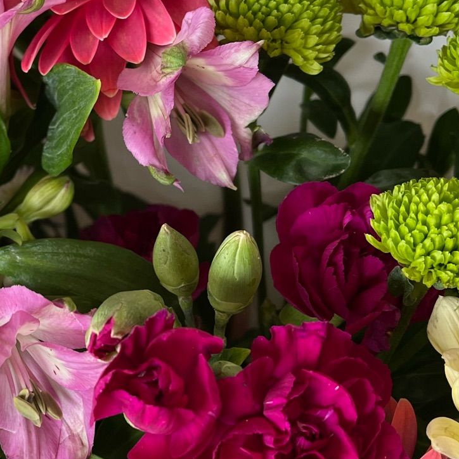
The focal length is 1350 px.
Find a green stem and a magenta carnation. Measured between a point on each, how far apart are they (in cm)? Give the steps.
Green stem: pixel (376, 109), depth ≈ 40.7 cm
Magenta carnation: pixel (303, 439), depth ≈ 29.0 cm
Difference across the image ≈ 9.7 cm
Depth difference = 40.7 − 29.0 = 11.7 cm
Distance = √(difference across the image² + depth difference²) = √(9.7² + 11.7²) = 15.2 cm
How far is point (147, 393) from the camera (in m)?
0.29
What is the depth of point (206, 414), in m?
0.29
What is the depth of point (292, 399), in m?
0.29
